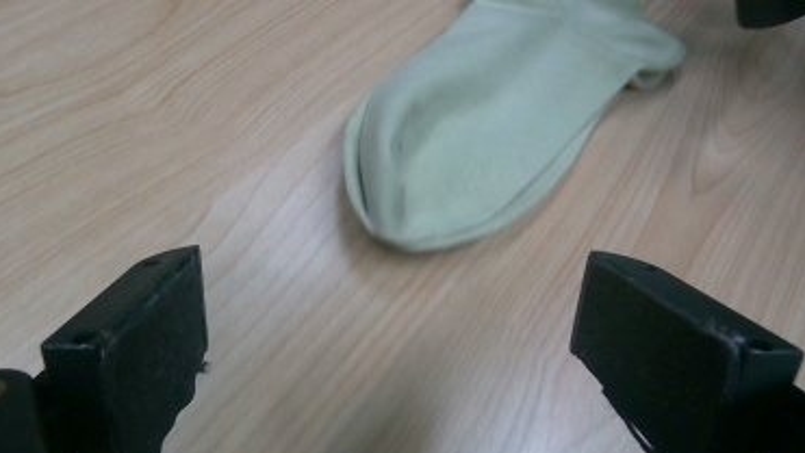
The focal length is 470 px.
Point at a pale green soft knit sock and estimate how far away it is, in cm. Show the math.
Location: (469, 128)
Edges: (434, 42), (561, 176)
Size in pixels = sqrt((561 - 434)^2 + (176 - 42)^2) = 185 px
Actual size: about 7.3 cm
Depth = focal length * actual size / size in pixels = 470 * 7.3 / 185 = 18.5 cm
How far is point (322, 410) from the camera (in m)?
0.133
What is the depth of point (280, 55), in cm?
19.9
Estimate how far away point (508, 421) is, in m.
0.137
